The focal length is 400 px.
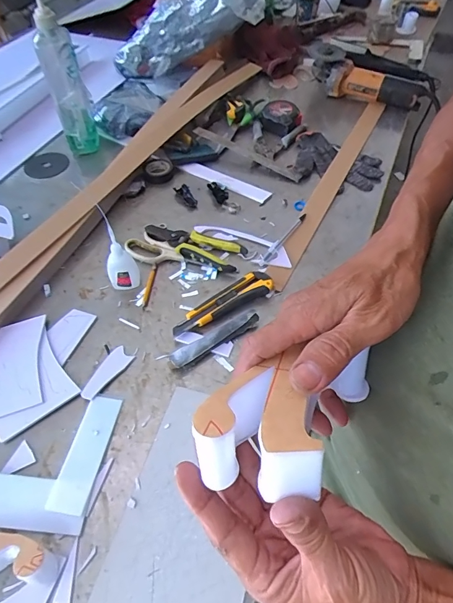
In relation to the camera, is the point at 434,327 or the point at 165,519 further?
the point at 165,519

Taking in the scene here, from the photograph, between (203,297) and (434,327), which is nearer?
(434,327)

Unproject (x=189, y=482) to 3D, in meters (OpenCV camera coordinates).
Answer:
(-0.022, 0.106, 0.232)

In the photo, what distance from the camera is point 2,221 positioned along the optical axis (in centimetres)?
64.4

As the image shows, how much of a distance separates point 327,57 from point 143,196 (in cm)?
59.4

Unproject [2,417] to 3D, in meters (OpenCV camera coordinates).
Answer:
(-0.270, 0.140, 0.477)

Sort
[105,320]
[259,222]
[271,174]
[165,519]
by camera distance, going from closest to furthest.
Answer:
[165,519] → [105,320] → [259,222] → [271,174]

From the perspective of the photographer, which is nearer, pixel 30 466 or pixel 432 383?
pixel 432 383

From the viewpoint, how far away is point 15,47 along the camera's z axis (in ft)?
3.915

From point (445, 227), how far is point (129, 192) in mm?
590

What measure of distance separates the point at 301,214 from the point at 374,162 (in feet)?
0.765

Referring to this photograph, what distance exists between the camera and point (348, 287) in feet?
0.795

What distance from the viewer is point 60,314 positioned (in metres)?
0.579

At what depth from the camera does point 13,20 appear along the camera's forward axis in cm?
188.9

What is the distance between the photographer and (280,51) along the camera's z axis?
115.1 cm

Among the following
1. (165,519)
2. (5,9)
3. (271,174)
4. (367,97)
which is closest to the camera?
(165,519)

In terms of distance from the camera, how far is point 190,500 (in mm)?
230

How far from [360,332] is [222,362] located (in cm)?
31.3

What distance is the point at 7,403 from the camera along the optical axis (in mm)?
486

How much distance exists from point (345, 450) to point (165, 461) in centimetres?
21.7

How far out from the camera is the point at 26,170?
0.800m

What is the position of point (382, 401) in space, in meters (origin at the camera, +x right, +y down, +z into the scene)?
(0.107, 0.069, 0.272)

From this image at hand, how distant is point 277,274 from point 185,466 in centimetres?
42.4
